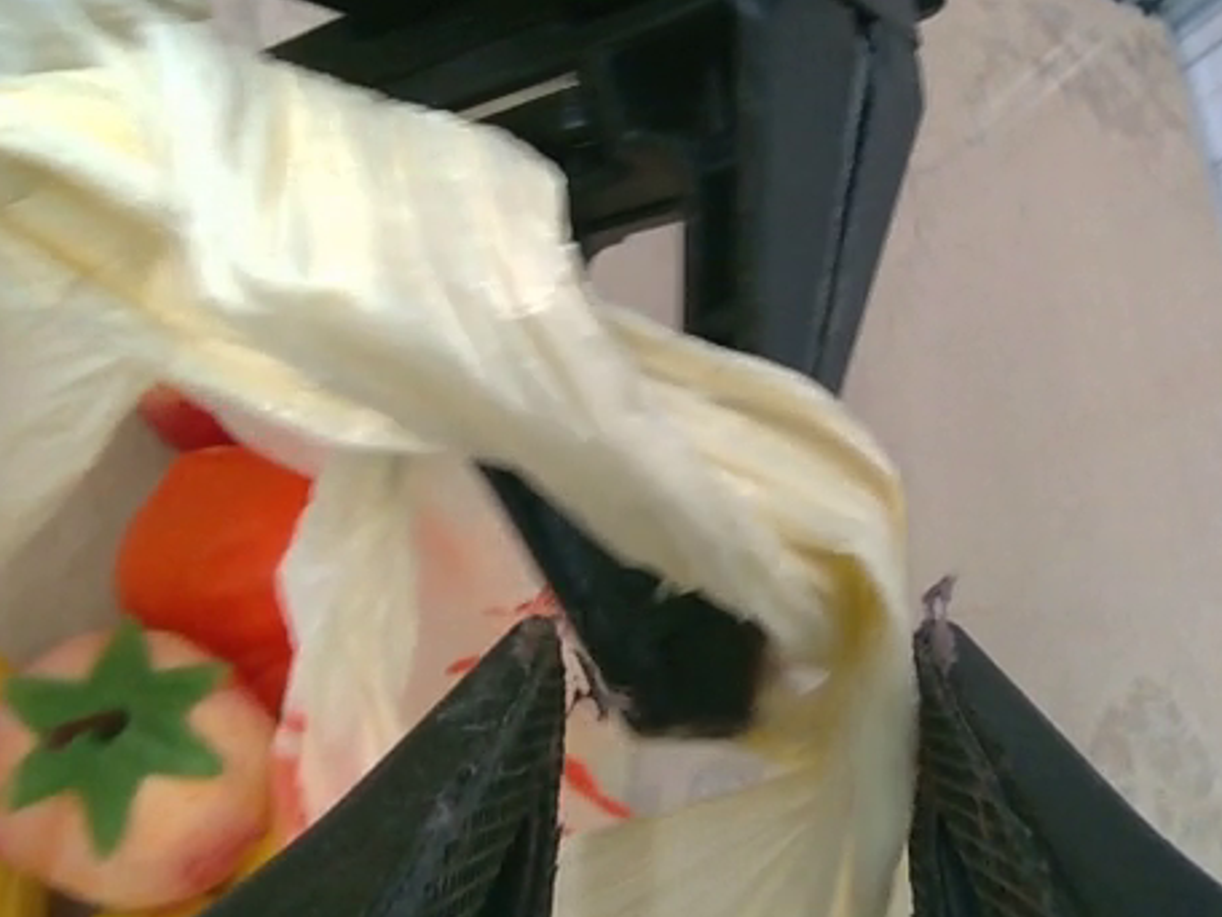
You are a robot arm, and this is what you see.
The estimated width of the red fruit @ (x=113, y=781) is 5.8 centimeters.
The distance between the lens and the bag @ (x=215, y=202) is 7.4 centimeters.
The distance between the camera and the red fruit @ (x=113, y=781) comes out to 20.7 centimeters.
